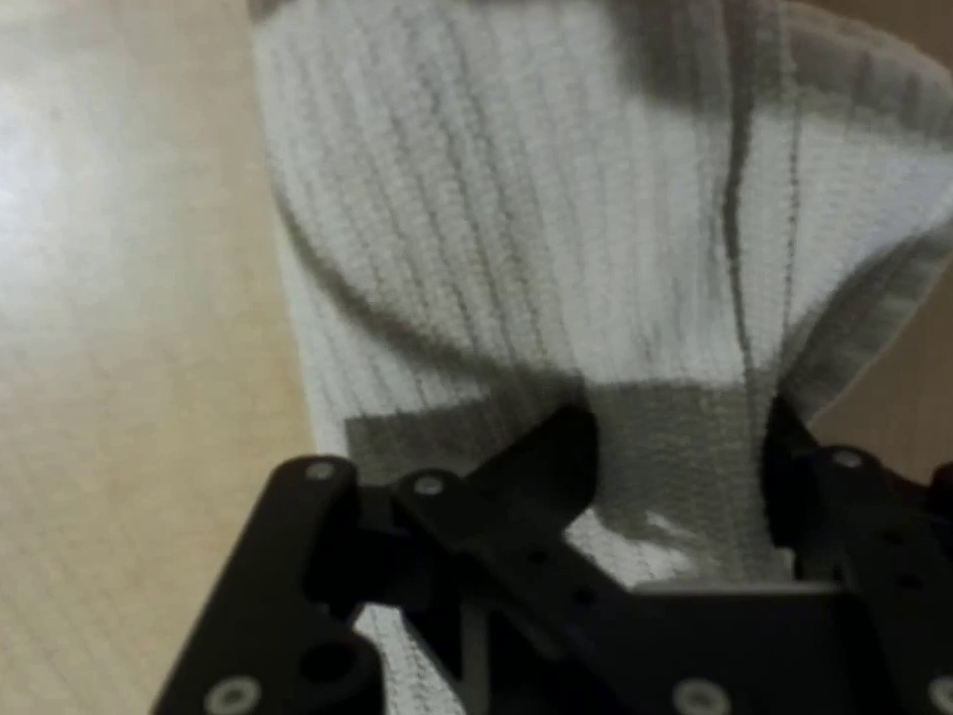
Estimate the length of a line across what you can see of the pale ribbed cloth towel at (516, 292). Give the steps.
Real size ≈ 12.2 cm
Edges: (288, 292), (925, 292)
Size in pixels = 925 - 288 = 637 px
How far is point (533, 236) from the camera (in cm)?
13.0
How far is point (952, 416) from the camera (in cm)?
18.9
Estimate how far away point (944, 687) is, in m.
0.071
